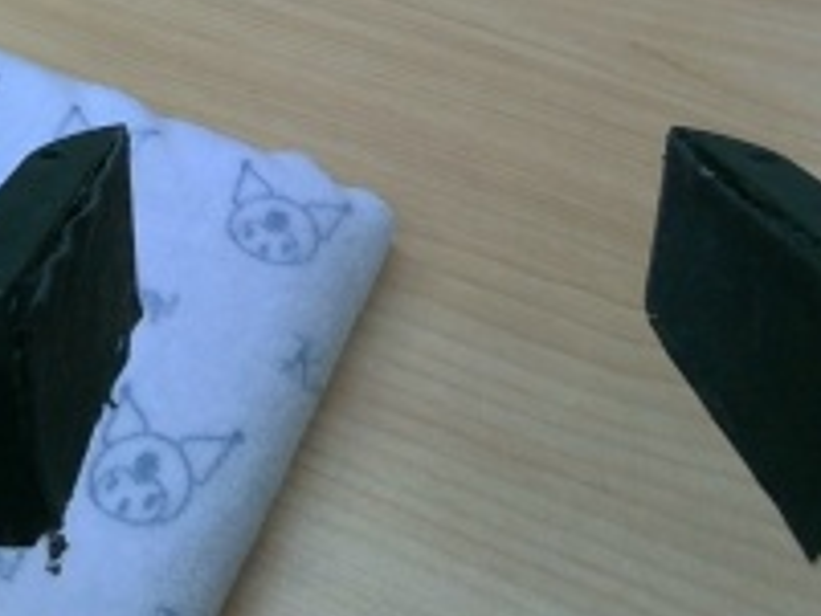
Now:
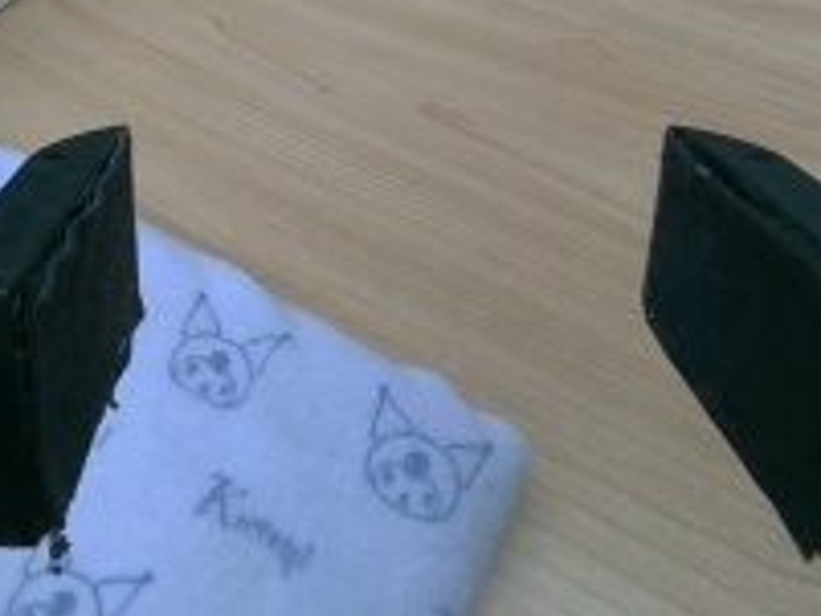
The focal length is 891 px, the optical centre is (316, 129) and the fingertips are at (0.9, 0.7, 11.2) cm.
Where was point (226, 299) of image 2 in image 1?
[99, 107]
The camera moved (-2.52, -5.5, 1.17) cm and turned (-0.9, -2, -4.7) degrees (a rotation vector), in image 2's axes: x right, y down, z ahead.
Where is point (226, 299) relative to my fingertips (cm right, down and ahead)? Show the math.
Same point in image 1: (99, 107)
Lens distortion: small
Without the rotation = (99, 107) rotated by (0.9, 2, 4.7) degrees = (135, 77)
Parallax in y = 77 − 299 = -222 px
Pixels from centre = 77 − 129 = -52 px
Depth = (focal length × move down − pixels from centre × move ahead) ÷ parallax = (891 × (-5.5) − (-52) × 1.17) ÷ (-222) = (-4900.5 − (-60.84)) ÷ (-222) = -4839.66 ÷ (-222) = 21.8 cm
Right of the camera = (x − centre x) × depth ÷ focal length = (226 − 316) × 21.8 ÷ 891 = -2.2 cm
Down from the camera = (y − centre y) × depth ÷ focal length = (299 − 129) × 21.8 ÷ 891 = 4.2 cm
From the fingertips = (right, down, depth) − fingertips = (-2.2, 4.2, 21.8) − (0.9, 0.7, 11.2) = (-3.1, 3.5, 10.6) cm
If I closed now, would that point be between the fingertips? no
